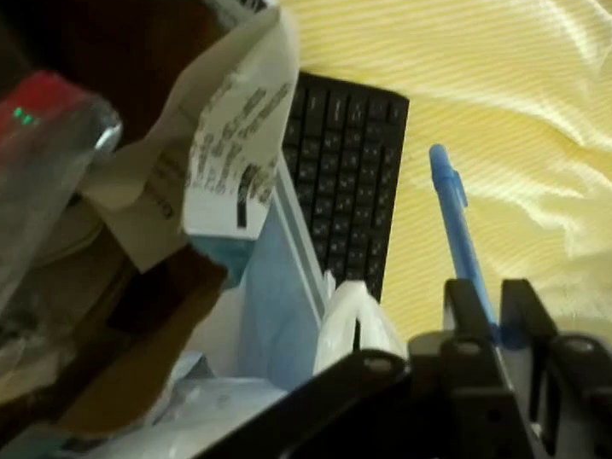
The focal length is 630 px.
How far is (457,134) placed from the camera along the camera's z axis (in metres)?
0.62

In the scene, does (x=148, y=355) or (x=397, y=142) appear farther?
(x=397, y=142)

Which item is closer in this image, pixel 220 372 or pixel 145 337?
pixel 145 337

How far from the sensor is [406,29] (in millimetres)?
563

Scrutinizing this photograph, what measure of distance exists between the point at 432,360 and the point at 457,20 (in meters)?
0.52

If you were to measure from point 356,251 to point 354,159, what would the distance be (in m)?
0.09

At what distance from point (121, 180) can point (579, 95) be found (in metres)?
0.62

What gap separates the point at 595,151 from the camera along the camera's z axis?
28.71 inches

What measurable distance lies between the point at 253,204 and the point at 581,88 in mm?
589

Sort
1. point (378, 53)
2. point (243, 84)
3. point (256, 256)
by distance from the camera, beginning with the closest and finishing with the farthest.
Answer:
point (243, 84)
point (256, 256)
point (378, 53)

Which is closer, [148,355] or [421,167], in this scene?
[148,355]

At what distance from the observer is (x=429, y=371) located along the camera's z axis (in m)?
0.13

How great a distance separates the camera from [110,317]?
263mm

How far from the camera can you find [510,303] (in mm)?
154

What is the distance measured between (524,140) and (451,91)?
120 mm

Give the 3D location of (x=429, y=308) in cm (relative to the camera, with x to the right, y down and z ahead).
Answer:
(13.4, 8.5, 66.2)

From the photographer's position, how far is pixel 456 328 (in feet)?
0.46

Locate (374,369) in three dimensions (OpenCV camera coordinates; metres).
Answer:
(0.013, 0.026, 0.117)

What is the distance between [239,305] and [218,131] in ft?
0.50

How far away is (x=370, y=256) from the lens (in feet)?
1.93

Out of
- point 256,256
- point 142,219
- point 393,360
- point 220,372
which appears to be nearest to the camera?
point 393,360

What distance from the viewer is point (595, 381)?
10.9 centimetres

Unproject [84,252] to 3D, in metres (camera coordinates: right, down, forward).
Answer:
(-0.082, 0.009, 0.245)
